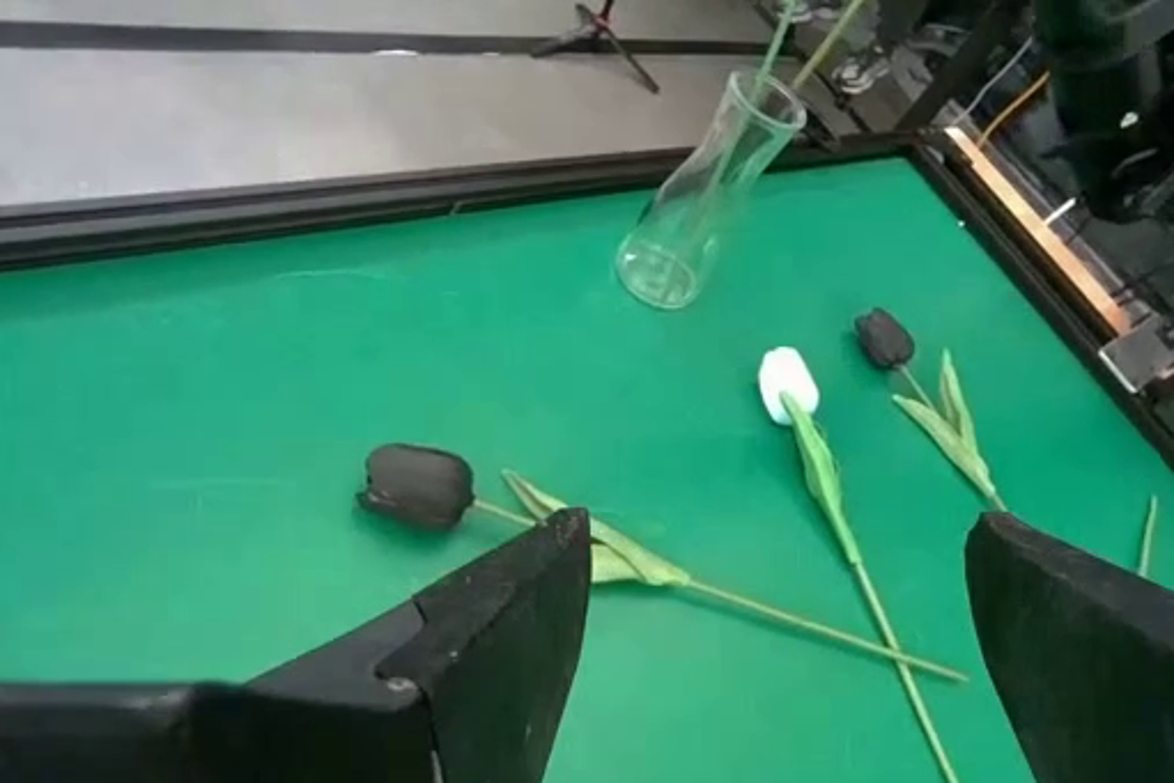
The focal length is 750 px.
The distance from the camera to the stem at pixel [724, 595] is 0.392 metres.
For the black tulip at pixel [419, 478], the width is 0.045 metres.
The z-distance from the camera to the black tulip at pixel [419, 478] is 0.320 metres.
